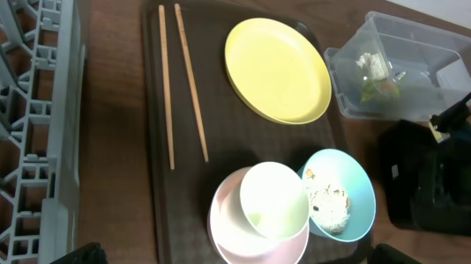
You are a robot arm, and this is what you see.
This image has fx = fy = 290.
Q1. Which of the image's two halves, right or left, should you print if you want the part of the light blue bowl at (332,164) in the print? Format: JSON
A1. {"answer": "right"}

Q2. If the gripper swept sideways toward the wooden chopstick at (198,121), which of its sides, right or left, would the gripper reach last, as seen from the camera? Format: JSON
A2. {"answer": "left"}

